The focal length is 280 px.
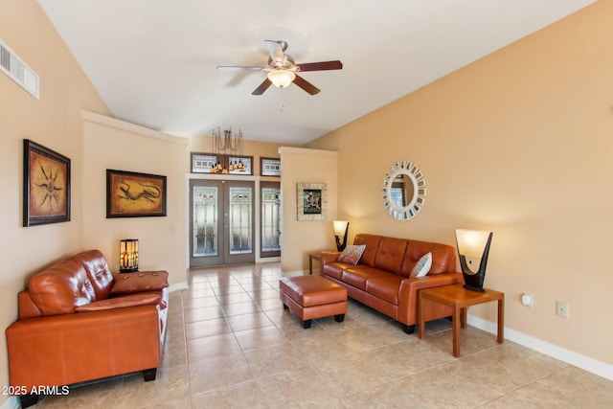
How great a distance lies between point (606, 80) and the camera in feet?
8.16

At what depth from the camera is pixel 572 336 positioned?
2.69m

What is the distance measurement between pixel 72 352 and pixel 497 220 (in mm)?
4284

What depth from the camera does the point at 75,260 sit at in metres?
2.85

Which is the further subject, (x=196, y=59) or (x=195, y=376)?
(x=196, y=59)

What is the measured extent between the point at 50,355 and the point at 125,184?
281 centimetres

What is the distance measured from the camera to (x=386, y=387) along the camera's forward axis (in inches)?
92.6

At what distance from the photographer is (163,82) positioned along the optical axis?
3.96 metres

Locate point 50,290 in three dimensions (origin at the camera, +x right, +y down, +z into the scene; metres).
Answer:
(-2.01, 0.68, 2.23)

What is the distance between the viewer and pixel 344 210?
635 centimetres

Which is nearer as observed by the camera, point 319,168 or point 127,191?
point 127,191

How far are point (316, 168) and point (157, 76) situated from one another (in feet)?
11.8

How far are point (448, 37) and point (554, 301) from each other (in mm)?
2896

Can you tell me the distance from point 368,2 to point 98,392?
3.97 meters

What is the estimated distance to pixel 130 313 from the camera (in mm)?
2342

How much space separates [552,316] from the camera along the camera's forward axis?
2.83 m

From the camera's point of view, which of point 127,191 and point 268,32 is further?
point 127,191

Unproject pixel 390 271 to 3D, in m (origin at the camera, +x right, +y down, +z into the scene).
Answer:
(1.29, 1.03, 4.36)

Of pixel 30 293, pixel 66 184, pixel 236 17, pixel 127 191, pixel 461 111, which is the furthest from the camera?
pixel 127 191

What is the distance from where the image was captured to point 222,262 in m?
7.36

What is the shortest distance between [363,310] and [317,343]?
122cm

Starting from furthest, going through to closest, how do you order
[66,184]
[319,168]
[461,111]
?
[319,168], [461,111], [66,184]

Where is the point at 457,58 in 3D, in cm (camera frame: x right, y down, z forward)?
(183, -177, 344)
